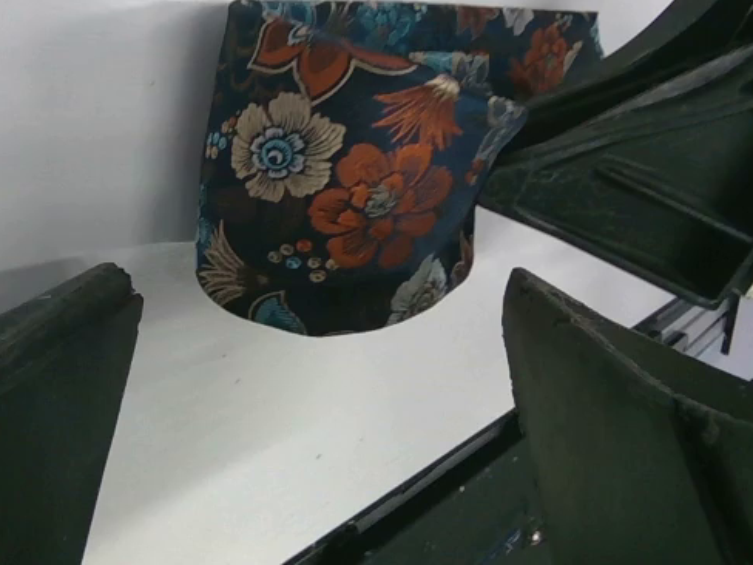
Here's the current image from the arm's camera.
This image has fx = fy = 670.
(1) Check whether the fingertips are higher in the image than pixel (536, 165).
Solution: No.
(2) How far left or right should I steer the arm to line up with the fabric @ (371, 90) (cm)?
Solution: Right: 1 centimetre.
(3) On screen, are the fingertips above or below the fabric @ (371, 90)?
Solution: The fingertips appear below the fabric @ (371, 90) in the picture.
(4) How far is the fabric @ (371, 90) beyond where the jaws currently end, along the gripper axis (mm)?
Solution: 20 millimetres.
